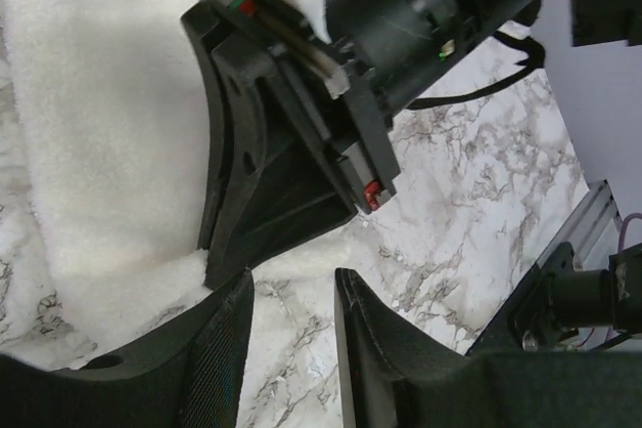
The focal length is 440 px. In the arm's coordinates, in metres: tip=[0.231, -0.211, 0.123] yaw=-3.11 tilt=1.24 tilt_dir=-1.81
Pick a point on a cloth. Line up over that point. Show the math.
Cloth: at (107, 81)
Spot straight below the gripper: (167, 302)
Gap right in the image ≈ -0.043 m
Gap up in the image ≈ 0.112 m
Image right, in the arm's axes = (cos(yaw), sin(yaw)) = (cos(-3.11), sin(-3.11)) = (-1.000, -0.032)
Image up, in the arm's axes = (-sin(yaw), cos(yaw)) = (0.032, -1.000)
Move = gap right · image right + gap up · image up = -0.043 · (-1.000, -0.032) + 0.112 · (0.032, -1.000) = (0.047, -0.111) m
Target = tip + move = (0.231, -0.211) + (0.047, -0.111) = (0.278, -0.322) m
Distance to move = √(0.047² + (-0.111)²) = 0.121 m
Already lined up (within 0.02 m)? 0.121 ≥ 0.02, so no
